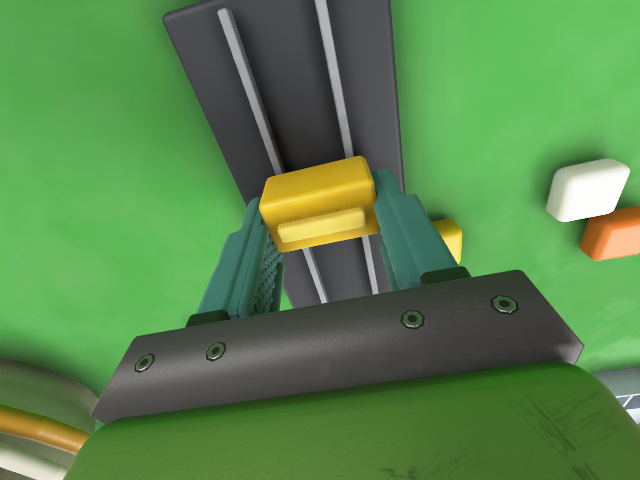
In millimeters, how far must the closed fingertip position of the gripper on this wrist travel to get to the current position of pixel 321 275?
63

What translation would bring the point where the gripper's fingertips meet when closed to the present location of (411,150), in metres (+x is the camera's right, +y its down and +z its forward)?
(0.050, -0.034, 0.014)

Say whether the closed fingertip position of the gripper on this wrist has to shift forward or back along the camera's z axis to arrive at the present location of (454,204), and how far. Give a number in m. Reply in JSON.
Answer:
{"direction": "forward", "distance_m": 0.036}

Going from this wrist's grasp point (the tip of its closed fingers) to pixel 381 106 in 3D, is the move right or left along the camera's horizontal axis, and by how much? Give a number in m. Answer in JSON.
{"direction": "right", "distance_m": 0.026}

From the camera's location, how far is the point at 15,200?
0.597 feet

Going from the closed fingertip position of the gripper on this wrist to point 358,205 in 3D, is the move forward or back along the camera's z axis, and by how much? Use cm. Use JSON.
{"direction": "back", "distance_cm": 2.9}

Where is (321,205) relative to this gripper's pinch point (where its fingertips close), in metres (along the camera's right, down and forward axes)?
(-0.002, 0.003, -0.029)

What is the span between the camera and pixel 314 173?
13.5cm

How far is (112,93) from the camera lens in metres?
0.147

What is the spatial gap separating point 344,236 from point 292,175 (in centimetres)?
3.8

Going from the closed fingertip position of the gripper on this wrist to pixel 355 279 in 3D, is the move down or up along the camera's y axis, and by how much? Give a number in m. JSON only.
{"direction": "down", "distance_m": 0.044}

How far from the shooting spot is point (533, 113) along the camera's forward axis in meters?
0.156

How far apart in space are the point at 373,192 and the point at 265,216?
0.047 m

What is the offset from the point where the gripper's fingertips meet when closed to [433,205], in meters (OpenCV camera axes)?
(0.071, -0.005, 0.036)

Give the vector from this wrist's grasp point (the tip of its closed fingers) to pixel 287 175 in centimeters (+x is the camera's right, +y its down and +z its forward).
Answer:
(-1.8, -1.4, -1.2)

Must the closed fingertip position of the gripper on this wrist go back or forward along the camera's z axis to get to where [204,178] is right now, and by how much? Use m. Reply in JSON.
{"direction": "forward", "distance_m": 0.023}

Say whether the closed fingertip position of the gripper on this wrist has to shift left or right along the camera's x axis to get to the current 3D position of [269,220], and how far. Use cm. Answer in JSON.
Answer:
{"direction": "left", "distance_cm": 2.4}

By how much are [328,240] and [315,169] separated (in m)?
0.034

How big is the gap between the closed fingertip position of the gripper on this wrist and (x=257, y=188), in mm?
38

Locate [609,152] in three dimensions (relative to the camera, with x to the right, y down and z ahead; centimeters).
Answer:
(16.7, -5.1, 17.0)
